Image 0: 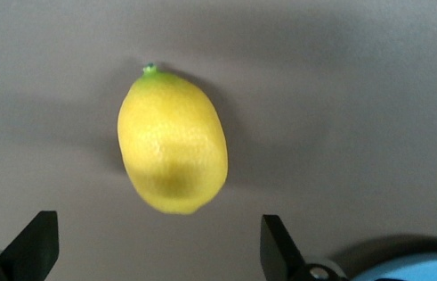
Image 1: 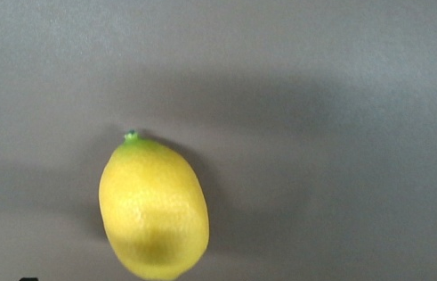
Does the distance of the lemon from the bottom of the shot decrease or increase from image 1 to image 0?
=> increase
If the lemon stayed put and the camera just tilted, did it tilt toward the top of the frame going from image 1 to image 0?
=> no
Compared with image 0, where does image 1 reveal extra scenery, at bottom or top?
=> top
